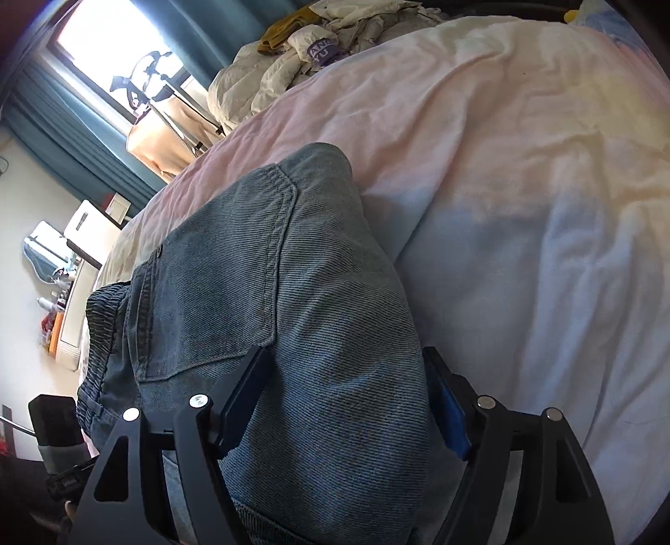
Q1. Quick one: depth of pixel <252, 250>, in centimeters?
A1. ~14 centimeters.

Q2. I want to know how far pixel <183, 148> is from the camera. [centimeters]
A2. ~99 centimeters.

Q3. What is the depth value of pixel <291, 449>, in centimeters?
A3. ~9 centimeters.

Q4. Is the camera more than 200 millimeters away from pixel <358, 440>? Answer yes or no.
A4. No.

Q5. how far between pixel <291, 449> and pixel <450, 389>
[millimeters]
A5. ~65 millimeters.

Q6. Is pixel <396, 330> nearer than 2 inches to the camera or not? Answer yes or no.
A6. No.

